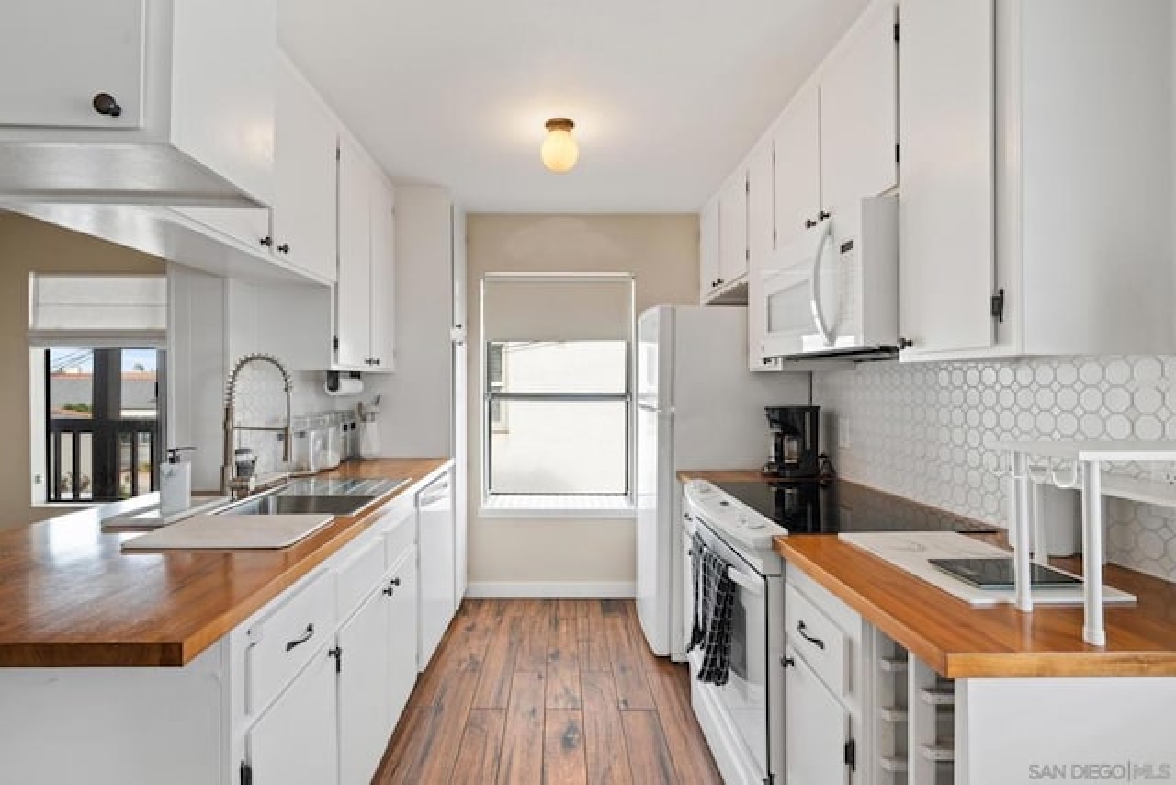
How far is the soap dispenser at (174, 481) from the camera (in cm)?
194.0
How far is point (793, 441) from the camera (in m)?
3.01
